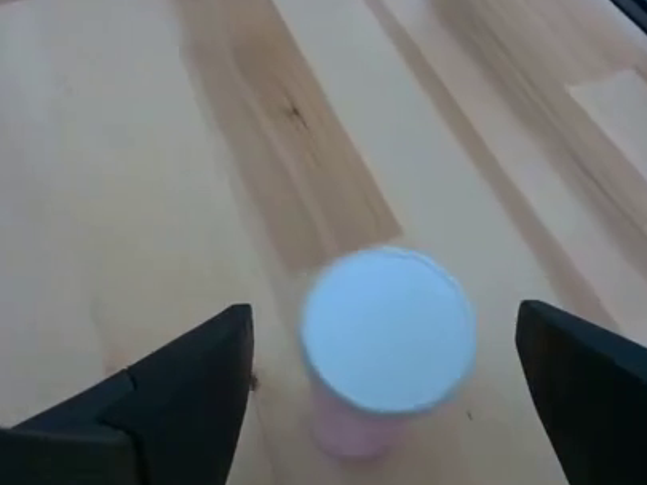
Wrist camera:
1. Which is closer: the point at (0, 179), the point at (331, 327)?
point at (331, 327)
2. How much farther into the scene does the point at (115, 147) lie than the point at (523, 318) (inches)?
2.6
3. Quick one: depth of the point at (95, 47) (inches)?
7.6
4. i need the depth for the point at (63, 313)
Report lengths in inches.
5.5
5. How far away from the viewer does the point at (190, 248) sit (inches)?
6.0
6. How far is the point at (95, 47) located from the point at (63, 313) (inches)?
4.2
